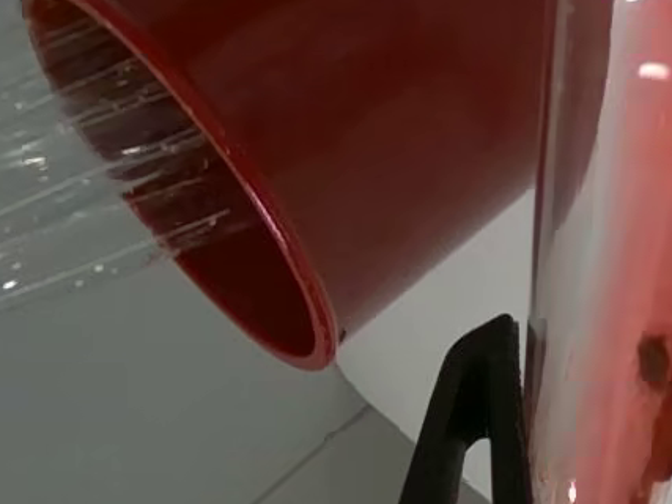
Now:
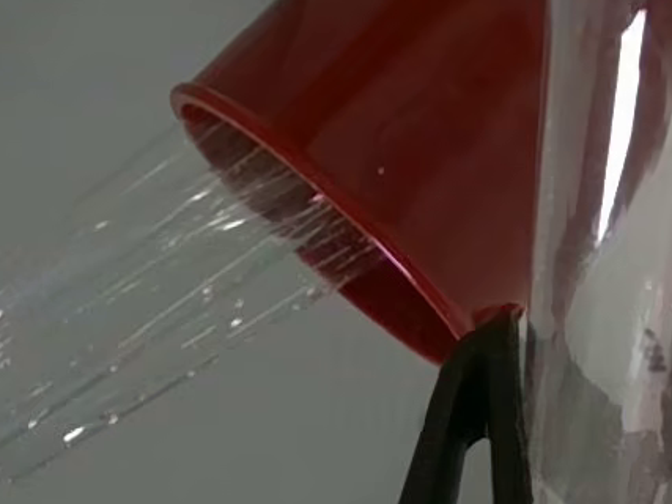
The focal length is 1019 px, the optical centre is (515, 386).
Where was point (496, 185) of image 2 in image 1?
[394, 158]
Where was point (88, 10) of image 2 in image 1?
out of view
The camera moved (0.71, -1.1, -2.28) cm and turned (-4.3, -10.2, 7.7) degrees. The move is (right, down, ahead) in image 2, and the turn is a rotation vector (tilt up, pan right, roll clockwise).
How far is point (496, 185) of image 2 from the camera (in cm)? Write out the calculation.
Same point in image 1: (394, 158)
Lens distortion: small
Without the rotation = (394, 158) rotated by (4.3, 10.2, -7.7) degrees = (540, 85)
Shift in y = 85 - 185 = -100 px
Pixels from centre = 85 - 386 = -301 px
Depth = (focal length * move down - pixels from centre * move ahead) / shift = (1019 * (-1.1) - (-301) * (-2.28)) / (-100) = (-1120.9 - 686.28) / (-100) = -1807.18 / (-100) = 18.1 cm
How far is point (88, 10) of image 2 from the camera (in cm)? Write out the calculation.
Same point in image 1: out of view, so can't triangulate
Estimated depth ~ 34.7 cm
